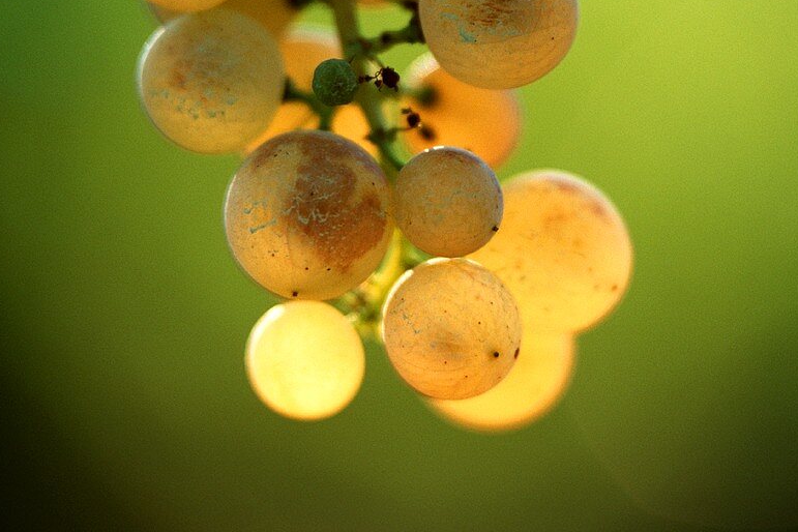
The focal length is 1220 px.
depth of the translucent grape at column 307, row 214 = 0.11m
